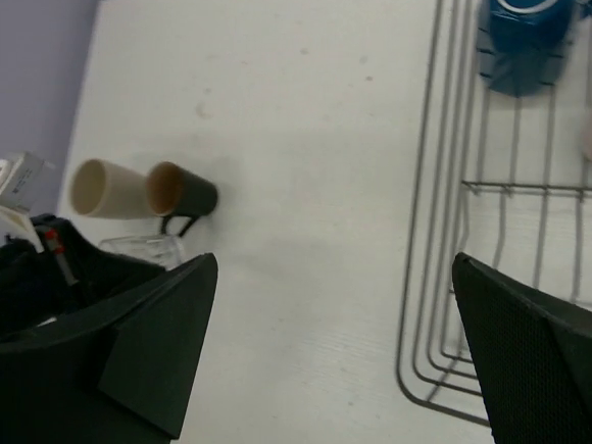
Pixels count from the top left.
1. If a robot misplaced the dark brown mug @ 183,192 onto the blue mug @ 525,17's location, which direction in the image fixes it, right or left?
Left
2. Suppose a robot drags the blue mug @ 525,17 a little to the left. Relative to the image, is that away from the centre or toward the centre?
Toward the centre
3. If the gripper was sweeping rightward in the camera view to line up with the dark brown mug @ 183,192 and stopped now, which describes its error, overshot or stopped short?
Overshot
